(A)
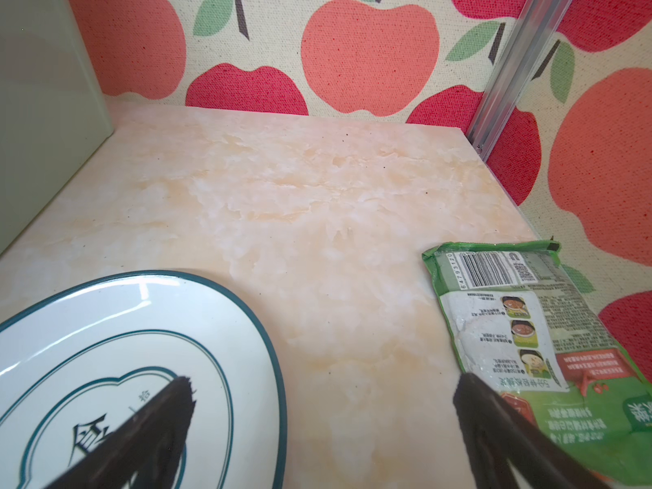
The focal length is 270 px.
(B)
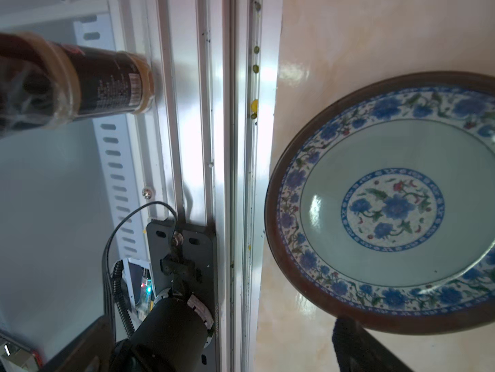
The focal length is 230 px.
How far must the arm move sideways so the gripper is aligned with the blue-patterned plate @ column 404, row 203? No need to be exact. My estimate is 0.11 m to the right.
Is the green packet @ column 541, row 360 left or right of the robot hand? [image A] Right, as far as I can tell.
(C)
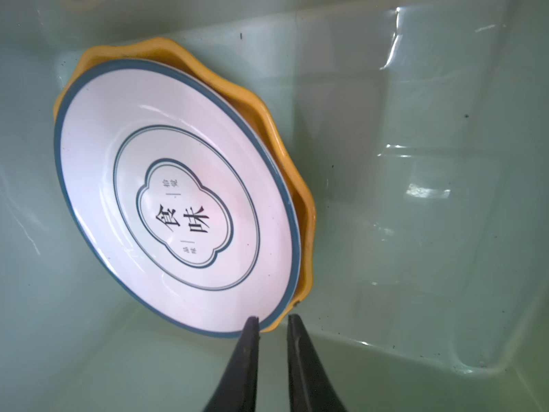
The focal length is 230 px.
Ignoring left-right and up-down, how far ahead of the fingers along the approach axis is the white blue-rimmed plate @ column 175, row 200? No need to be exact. Around 0.08 m to go.
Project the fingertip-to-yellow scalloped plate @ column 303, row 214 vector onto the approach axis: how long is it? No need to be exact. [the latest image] 0.04 m along the approach axis.
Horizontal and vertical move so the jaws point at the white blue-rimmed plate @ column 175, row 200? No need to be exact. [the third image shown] The offset is 0.06 m to the left and 0.02 m up.
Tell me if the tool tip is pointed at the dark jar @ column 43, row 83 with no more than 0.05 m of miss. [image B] no
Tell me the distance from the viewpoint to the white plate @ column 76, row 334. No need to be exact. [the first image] Looks like 0.16 m.
